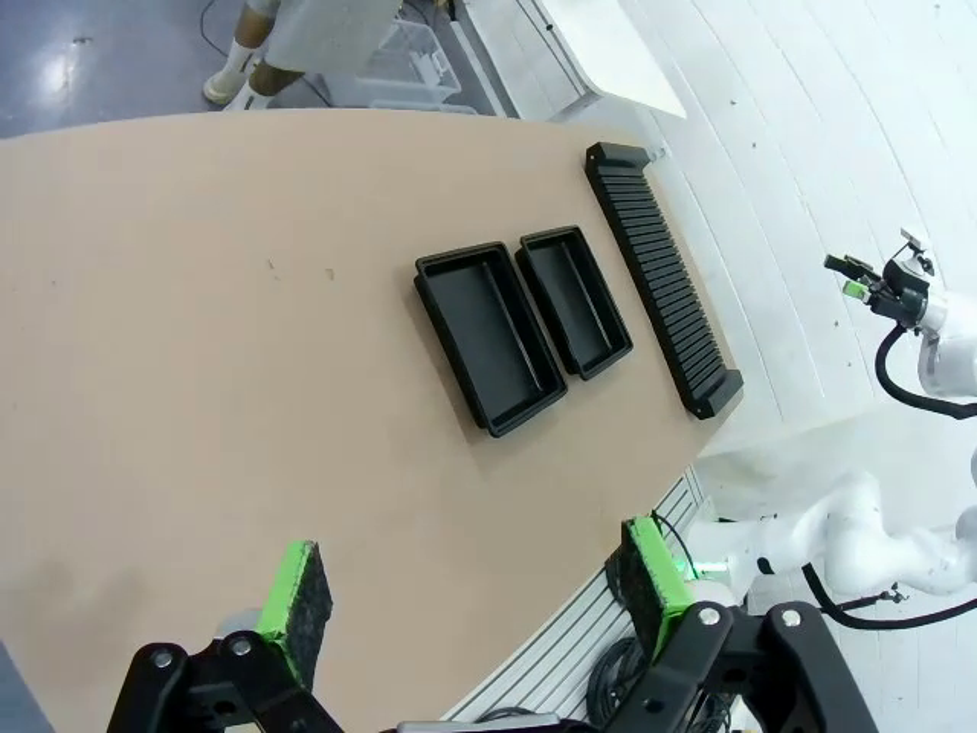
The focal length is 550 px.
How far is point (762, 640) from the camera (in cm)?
9.5
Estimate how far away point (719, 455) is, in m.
2.09
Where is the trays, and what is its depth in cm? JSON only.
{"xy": [527, 321], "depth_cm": 61.8}
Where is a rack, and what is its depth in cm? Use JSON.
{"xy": [660, 275], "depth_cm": 88.0}
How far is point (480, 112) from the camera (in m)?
2.23
